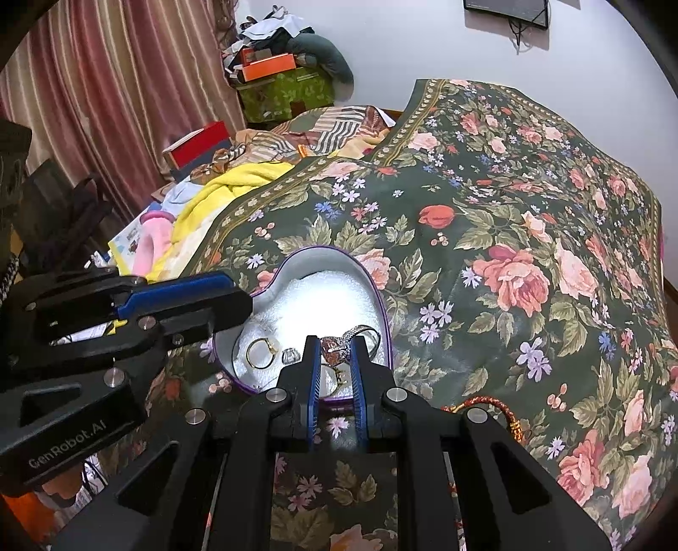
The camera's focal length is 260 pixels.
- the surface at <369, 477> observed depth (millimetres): 108
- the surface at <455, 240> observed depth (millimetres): 170
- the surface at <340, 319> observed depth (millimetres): 145
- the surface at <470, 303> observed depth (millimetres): 145
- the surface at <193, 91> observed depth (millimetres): 1116
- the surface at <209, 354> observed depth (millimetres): 156
